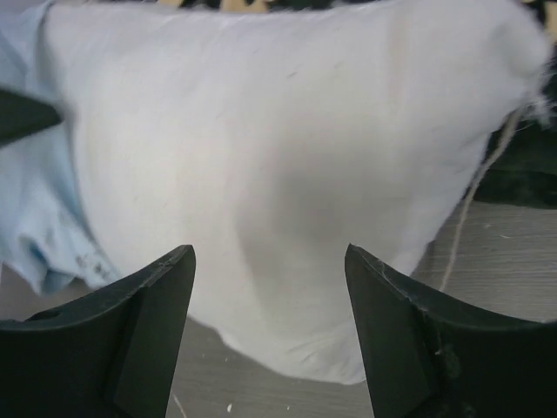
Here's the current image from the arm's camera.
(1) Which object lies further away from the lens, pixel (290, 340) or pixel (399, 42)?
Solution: Pixel (290, 340).
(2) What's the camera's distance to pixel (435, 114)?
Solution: 157 mm.
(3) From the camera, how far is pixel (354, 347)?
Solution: 248 mm.
